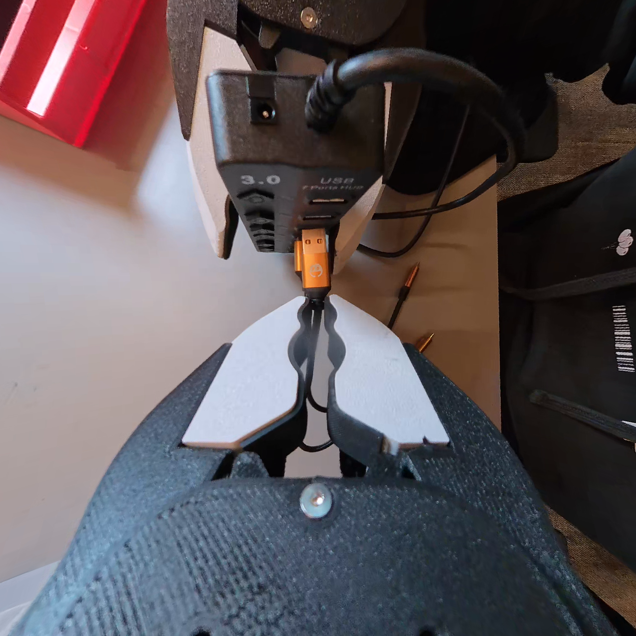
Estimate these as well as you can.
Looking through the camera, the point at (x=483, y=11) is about 21.2 centimeters away.
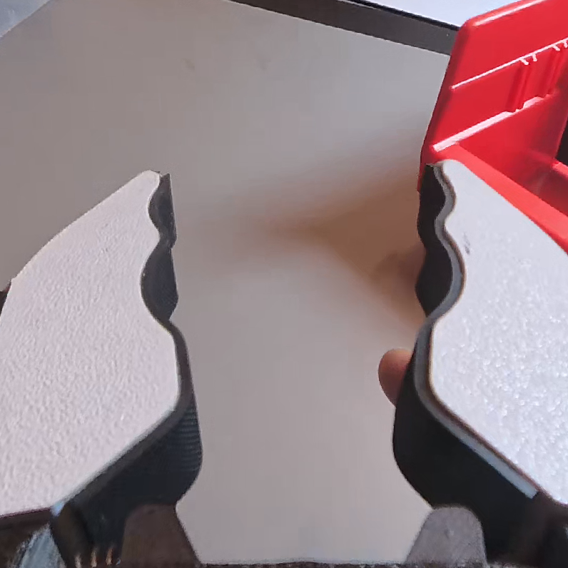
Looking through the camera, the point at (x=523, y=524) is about 6.6 centimeters away.
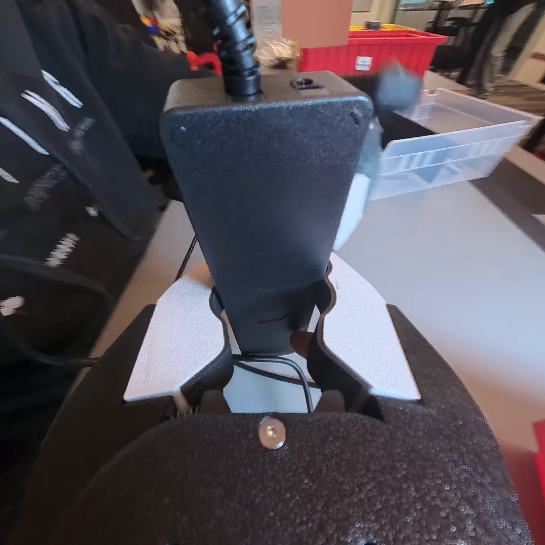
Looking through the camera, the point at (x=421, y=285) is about 28.1 centimeters away.
